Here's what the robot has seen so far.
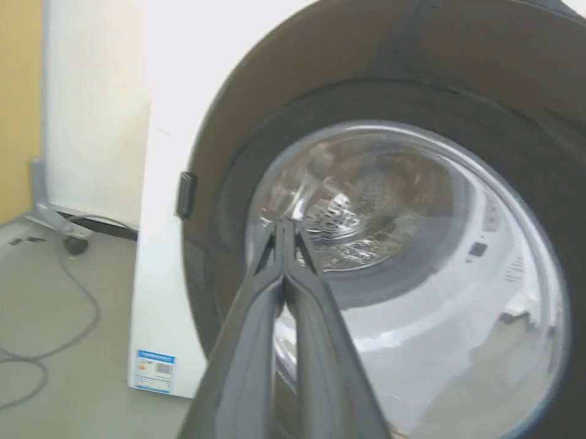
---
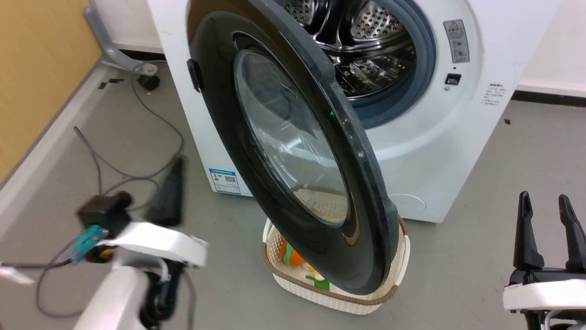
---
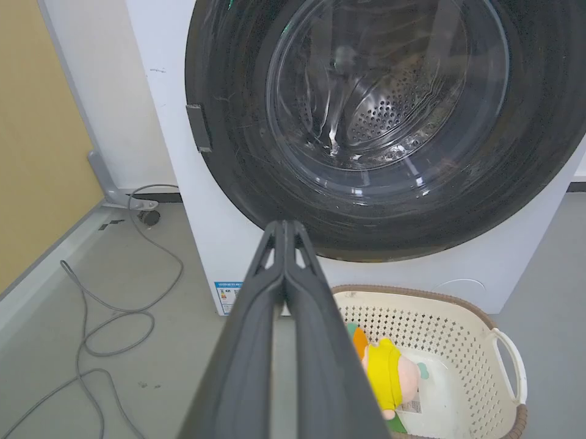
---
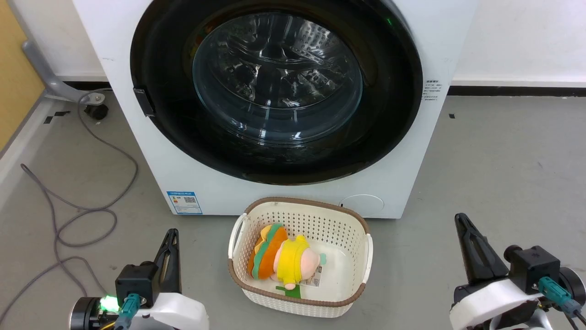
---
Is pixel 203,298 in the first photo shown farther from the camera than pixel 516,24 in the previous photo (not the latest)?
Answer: Yes.
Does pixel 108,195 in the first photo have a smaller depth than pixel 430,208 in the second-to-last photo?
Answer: No.
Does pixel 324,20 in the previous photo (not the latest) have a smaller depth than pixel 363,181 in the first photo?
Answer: Yes.
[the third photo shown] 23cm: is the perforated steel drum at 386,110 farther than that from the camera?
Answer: Yes.
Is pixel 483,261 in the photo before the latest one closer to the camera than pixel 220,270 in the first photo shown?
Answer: No.
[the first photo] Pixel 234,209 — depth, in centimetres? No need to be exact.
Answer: Around 40cm.
